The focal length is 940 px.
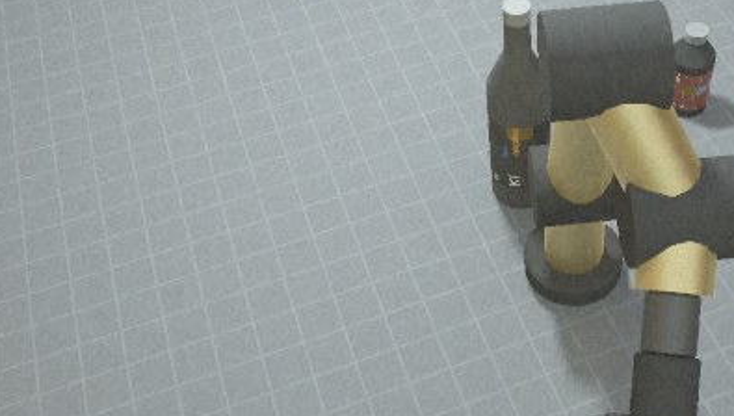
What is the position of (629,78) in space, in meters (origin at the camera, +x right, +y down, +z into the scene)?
(0.201, -0.099, 0.702)

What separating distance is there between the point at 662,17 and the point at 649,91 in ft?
0.19

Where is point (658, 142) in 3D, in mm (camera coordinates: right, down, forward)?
(233, -53, 729)

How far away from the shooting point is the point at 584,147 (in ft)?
2.71

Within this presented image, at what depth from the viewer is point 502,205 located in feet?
3.94

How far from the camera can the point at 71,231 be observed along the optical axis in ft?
4.18

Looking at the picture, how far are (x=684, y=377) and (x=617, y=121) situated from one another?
21.8 cm

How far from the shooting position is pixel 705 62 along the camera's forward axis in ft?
3.85

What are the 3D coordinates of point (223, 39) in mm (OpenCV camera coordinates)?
(-211, -255, 1472)

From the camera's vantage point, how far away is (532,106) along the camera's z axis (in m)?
1.05

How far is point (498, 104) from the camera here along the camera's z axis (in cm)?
105.9

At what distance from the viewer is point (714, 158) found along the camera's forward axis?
30.14 inches

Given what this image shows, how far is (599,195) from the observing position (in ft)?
3.14

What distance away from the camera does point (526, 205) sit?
1.19 m
